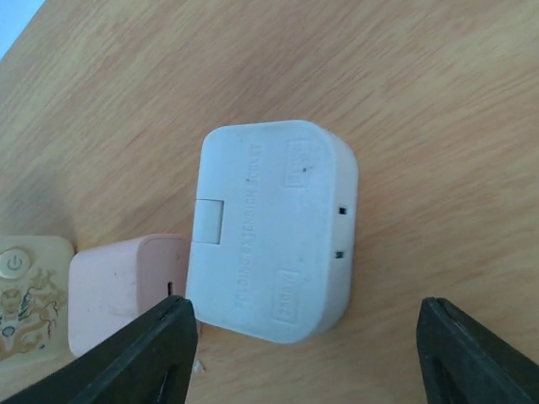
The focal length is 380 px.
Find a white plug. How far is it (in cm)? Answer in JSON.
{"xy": [274, 228], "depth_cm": 10.9}
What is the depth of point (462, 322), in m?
0.08
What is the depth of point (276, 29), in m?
0.14
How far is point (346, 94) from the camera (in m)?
0.12
